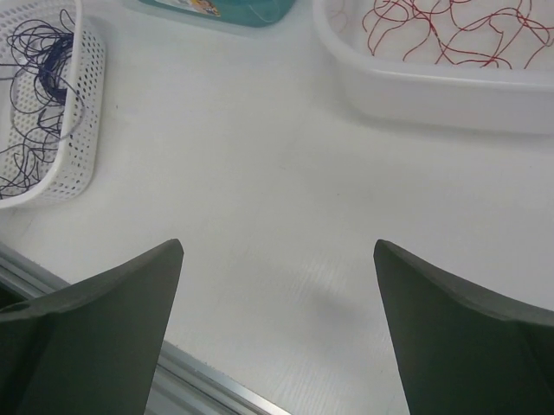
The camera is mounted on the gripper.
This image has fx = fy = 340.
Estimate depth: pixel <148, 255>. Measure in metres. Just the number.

0.122

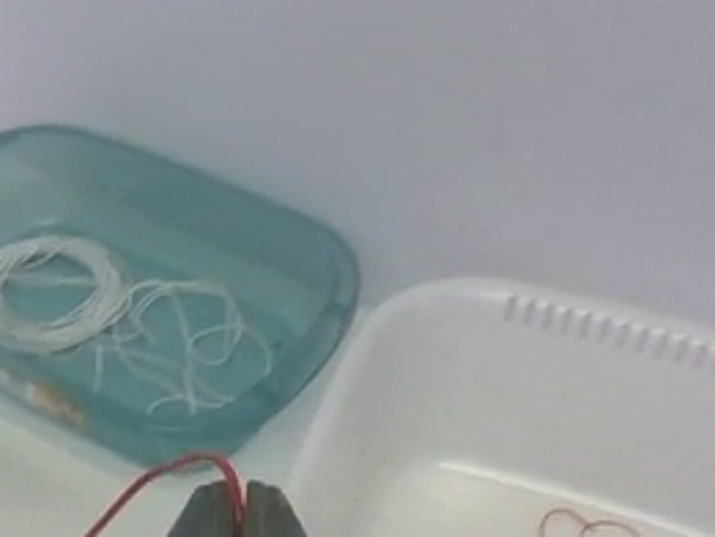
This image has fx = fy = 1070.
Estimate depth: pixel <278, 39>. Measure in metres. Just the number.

0.782

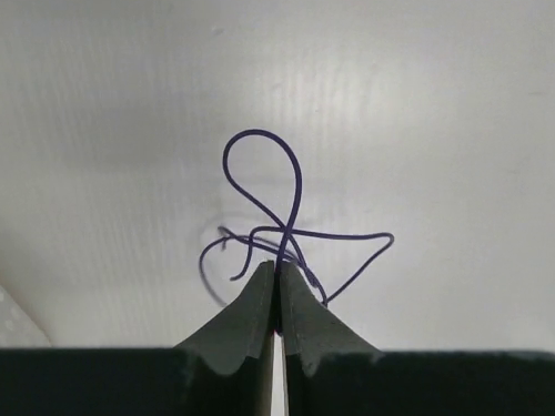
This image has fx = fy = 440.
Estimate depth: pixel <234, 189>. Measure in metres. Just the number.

0.231

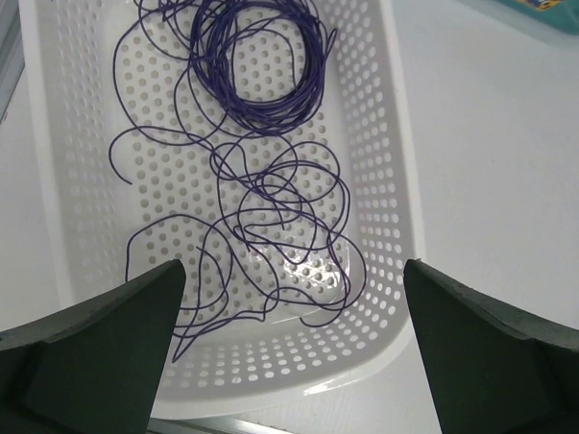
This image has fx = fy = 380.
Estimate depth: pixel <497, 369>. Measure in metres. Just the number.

0.079

